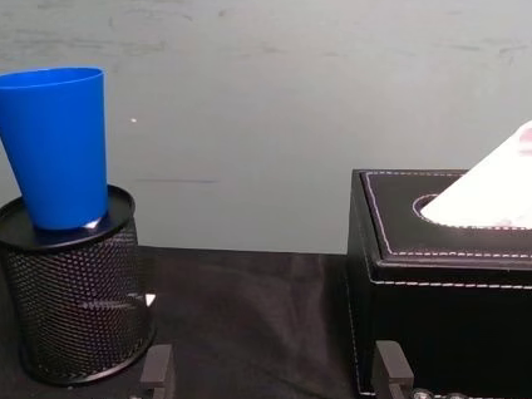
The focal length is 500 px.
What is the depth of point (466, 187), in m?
0.279
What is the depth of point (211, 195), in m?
0.722
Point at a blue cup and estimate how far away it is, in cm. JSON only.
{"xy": [47, 112], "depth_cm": 24.3}
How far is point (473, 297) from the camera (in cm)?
23.7
